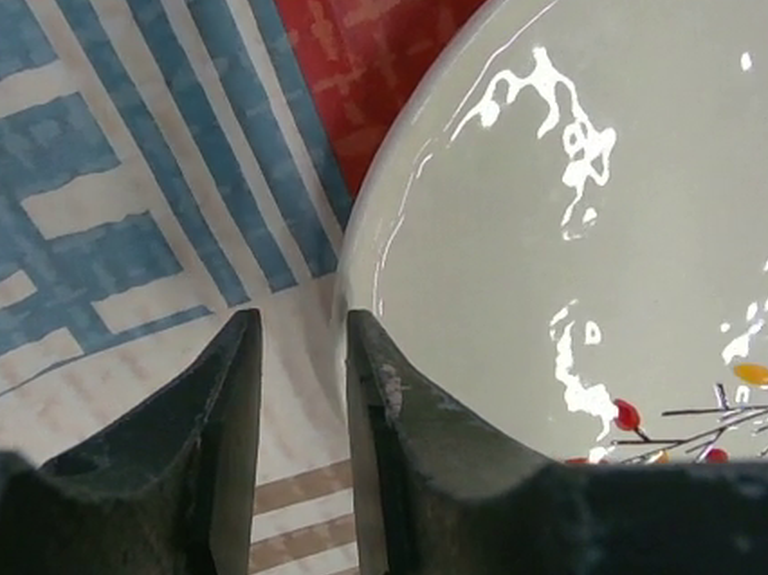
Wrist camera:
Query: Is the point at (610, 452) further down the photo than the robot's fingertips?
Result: yes
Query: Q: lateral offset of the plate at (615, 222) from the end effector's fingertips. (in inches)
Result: right by 2.7 inches
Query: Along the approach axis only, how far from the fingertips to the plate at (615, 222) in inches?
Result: about 0.8 inches
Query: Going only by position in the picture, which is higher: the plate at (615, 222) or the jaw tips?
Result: the plate at (615, 222)
